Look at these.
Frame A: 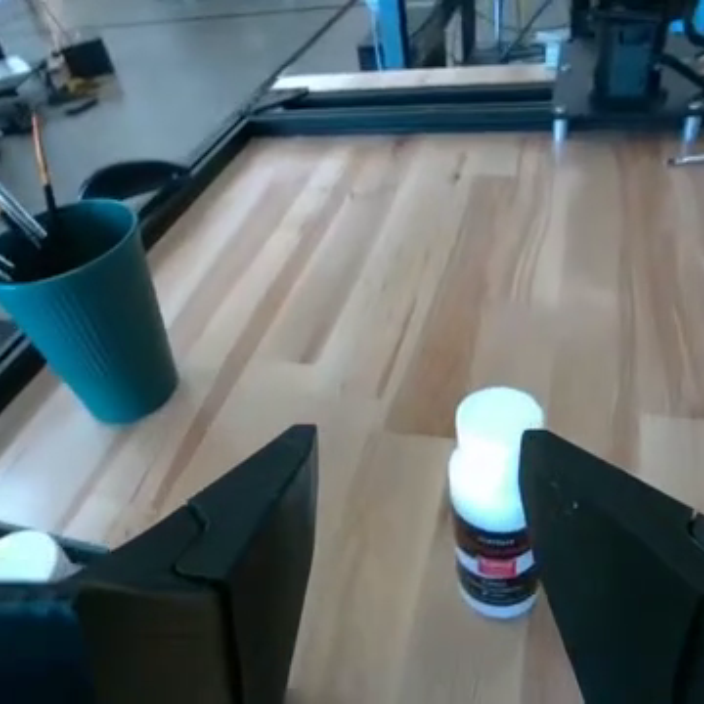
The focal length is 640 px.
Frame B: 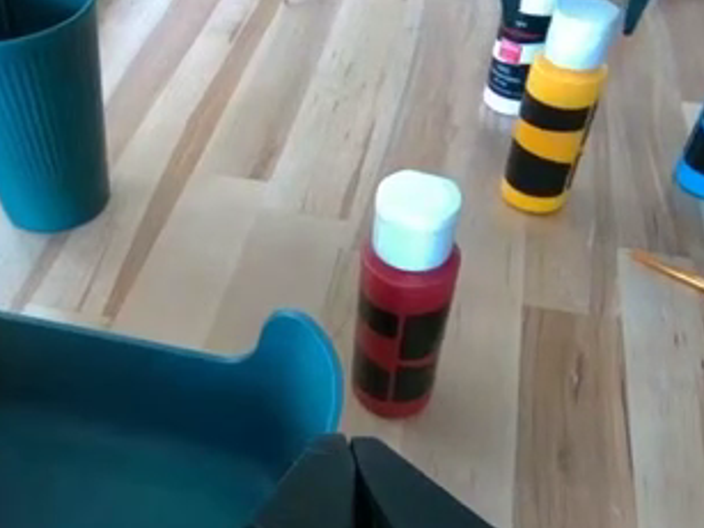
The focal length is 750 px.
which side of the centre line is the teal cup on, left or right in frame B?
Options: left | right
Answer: left
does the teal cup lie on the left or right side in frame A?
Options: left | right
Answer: left
